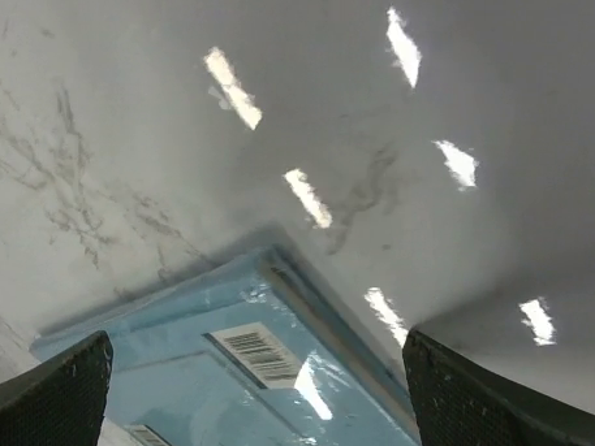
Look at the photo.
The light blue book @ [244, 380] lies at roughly 19.2 cm from the camera.
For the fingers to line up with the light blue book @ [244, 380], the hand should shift 0.5 cm left.
